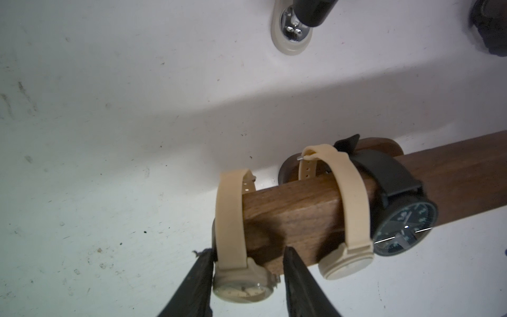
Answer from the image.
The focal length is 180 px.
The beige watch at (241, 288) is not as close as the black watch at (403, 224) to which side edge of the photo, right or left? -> right
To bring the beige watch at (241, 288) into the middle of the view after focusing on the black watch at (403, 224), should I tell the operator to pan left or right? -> left
